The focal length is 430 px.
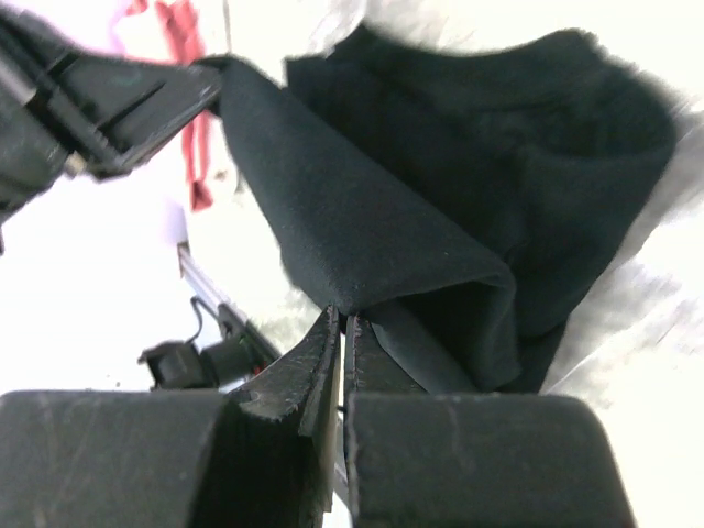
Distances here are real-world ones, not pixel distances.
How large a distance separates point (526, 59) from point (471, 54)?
0.035 m

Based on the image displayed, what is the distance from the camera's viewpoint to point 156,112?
0.846 feet

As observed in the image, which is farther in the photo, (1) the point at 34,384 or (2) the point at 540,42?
(1) the point at 34,384

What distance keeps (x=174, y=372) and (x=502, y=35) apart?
0.516 meters

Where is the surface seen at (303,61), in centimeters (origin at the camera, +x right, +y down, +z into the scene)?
(-4.0, -14.0, 30.1)

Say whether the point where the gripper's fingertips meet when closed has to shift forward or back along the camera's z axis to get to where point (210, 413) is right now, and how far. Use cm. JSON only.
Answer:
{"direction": "back", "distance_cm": 11.6}

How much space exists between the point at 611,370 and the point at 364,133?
193mm

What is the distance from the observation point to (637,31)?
17.7cm

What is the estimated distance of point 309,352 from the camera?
0.100 m

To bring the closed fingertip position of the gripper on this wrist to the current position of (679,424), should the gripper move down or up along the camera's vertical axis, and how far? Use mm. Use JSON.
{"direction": "down", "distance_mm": 60}

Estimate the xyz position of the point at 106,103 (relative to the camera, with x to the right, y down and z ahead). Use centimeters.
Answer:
(-14.9, -9.2, 25.0)

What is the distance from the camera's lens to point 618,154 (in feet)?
0.611

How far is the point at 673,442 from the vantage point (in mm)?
210

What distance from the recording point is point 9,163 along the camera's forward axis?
0.781ft

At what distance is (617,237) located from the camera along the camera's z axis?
0.644ft

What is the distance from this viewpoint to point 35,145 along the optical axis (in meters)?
0.232

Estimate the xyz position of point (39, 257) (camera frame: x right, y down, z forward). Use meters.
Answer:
(-0.509, -0.006, 0.677)

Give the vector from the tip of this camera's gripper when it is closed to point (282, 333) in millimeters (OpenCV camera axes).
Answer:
(-95, 73, 402)

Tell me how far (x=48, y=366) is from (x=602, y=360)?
2.876 ft

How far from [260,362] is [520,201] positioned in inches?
18.94

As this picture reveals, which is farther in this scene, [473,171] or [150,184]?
[150,184]

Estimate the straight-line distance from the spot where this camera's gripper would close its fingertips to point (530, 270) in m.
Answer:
0.116

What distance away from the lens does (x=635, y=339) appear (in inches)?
8.30

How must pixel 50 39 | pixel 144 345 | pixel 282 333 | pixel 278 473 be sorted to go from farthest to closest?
pixel 144 345, pixel 282 333, pixel 50 39, pixel 278 473

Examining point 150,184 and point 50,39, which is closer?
point 50,39

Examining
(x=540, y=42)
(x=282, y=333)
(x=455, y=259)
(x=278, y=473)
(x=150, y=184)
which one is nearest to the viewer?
(x=278, y=473)

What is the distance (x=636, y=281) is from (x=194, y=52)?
1.505 ft
